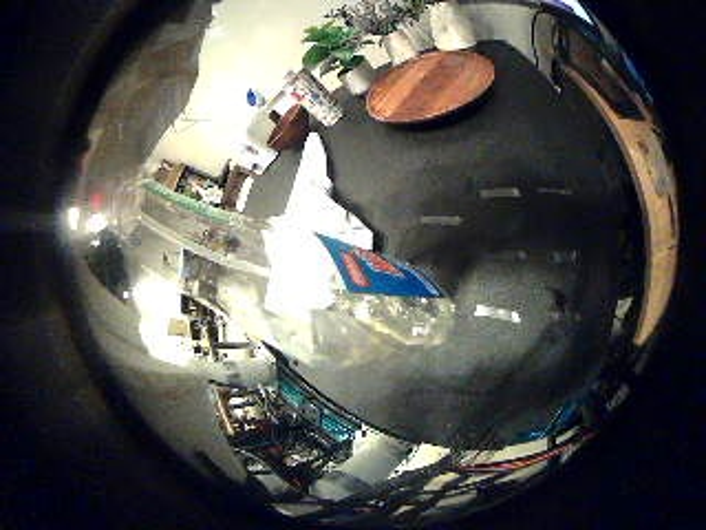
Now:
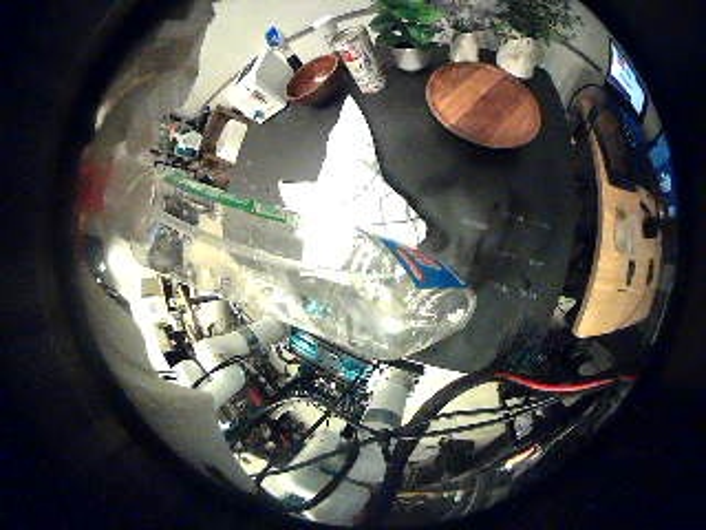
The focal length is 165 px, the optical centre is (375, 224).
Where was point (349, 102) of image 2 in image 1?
[311, 137]
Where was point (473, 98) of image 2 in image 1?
[412, 85]
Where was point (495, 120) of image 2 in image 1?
[437, 91]
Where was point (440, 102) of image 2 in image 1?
[378, 103]
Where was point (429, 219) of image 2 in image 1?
[375, 227]
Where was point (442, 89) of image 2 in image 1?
[380, 91]
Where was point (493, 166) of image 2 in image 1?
[452, 141]
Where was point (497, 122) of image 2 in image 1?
[440, 92]
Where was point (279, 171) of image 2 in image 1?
[266, 211]
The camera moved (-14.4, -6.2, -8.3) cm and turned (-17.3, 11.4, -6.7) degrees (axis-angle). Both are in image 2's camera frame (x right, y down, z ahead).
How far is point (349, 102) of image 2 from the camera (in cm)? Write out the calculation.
Same point in image 1: (311, 137)
Lens distortion: too large to triangulate
Estimated depth ≈ 35.9 cm
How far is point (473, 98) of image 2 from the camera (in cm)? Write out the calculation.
Same point in image 1: (412, 85)
Lens distortion: too large to triangulate
Estimated depth ≈ 26.1 cm
